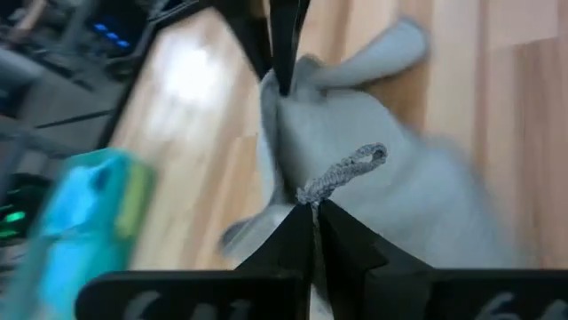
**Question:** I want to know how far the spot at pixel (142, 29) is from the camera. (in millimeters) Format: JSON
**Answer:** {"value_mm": 3140}

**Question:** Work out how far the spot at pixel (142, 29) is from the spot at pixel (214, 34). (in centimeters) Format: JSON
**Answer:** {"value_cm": 325.3}

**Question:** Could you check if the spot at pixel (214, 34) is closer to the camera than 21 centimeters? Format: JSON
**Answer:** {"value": false}

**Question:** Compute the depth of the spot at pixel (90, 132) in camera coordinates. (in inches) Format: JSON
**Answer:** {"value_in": 117.3}

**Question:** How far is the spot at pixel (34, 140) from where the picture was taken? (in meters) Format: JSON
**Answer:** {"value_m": 2.607}

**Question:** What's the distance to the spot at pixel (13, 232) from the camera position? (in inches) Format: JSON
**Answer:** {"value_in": 87.5}

